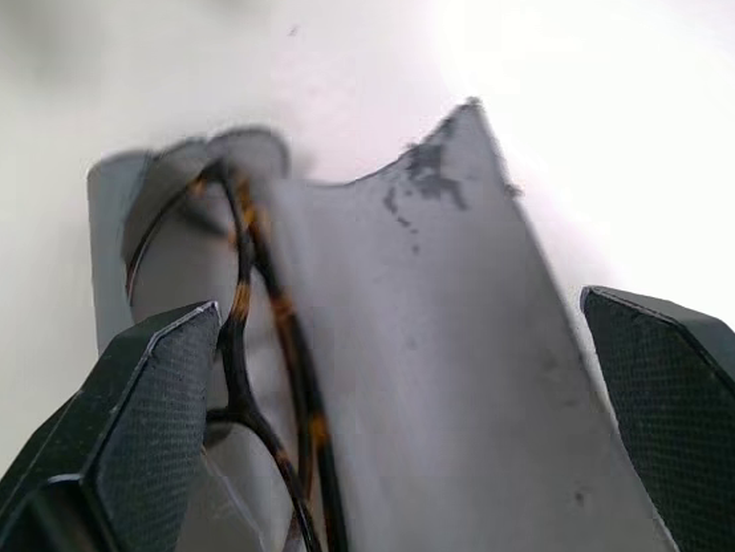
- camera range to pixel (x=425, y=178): 181 mm.
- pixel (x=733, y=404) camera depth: 63 mm.
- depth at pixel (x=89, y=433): 59 mm.
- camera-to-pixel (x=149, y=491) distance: 67 mm.
